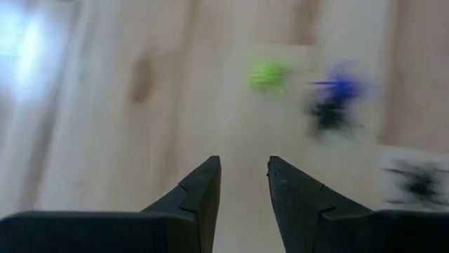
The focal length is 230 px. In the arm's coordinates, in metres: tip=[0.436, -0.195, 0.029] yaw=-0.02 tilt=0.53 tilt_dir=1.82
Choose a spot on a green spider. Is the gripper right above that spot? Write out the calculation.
Green spider: pixel (267, 74)
Where the gripper would land: (251, 167)
Gap right in the picture ≈ 0.013 m
Gap up in the picture ≈ 0.059 m
Picture right, in the arm's axes = (cos(yaw), sin(yaw)) = (cos(-0.02), sin(-0.02)) = (1.000, -0.020)
Picture up, in the arm's axes = (-sin(yaw), cos(yaw)) = (0.020, 1.000)
Move = gap right * picture right + gap up * picture up = 0.013 * (1.000, -0.020) + 0.059 * (0.020, 1.000) = (0.014, 0.059) m
Goal = tip + move = (0.436, -0.195) + (0.014, 0.059) = (0.450, -0.136) m
Length of the move = sqrt(0.014^2 + 0.059^2) = 0.061 m
Lined up (within 0.02 m)? 0.061 >= 0.02, so no
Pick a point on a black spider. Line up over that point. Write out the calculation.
Black spider: pixel (328, 115)
Where the gripper would land: (251, 167)
Gap right in the picture ≈ 0.048 m
Gap up in the picture ≈ 0.031 m
Picture right, in the arm's axes = (cos(yaw), sin(yaw)) = (cos(-0.02), sin(-0.02)) = (1.000, -0.020)
Picture up, in the arm's axes = (-sin(yaw), cos(yaw)) = (0.020, 1.000)
Move = gap right * picture right + gap up * picture up = 0.048 * (1.000, -0.020) + 0.031 * (0.020, 1.000) = (0.049, 0.030) m
Goal = tip + move = (0.436, -0.195) + (0.049, 0.030) = (0.485, -0.165) m
Length of the move = sqrt(0.049^2 + 0.030^2) = 0.057 m
Lined up before the move (within 0.02 m)? 0.057 >= 0.02, so no
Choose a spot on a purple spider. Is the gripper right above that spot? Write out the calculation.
Purple spider: pixel (342, 86)
Where the gripper would land: (251, 167)
Gap right in the picture ≈ 0.058 m
Gap up in the picture ≈ 0.049 m
Picture right, in the arm's axes = (cos(yaw), sin(yaw)) = (cos(-0.02), sin(-0.02)) = (1.000, -0.020)
Picture up, in the arm's axes = (-sin(yaw), cos(yaw)) = (0.020, 1.000)
Move = gap right * picture right + gap up * picture up = 0.058 * (1.000, -0.020) + 0.049 * (0.020, 1.000) = (0.059, 0.048) m
Goal = tip + move = (0.436, -0.195) + (0.059, 0.048) = (0.495, -0.147) m
Length of the move = sqrt(0.059^2 + 0.048^2) = 0.076 m
Lined up (within 0.02 m)? 0.076 >= 0.02, so no
